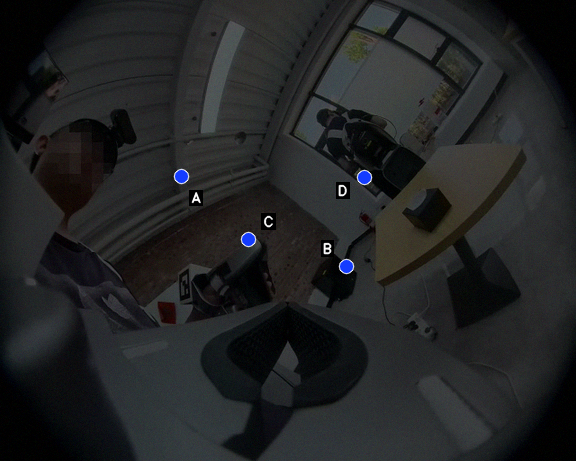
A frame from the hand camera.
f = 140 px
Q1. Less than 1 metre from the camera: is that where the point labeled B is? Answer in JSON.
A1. {"result": false}

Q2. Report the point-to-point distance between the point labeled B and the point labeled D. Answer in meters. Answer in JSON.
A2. {"result_m": 1.74}

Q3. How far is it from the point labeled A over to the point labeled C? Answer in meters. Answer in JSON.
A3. {"result_m": 1.28}

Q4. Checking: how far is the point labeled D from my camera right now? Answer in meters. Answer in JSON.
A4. {"result_m": 2.33}

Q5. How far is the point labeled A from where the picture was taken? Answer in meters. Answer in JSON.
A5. {"result_m": 1.41}

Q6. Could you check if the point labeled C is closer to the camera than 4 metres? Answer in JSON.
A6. {"result": true}

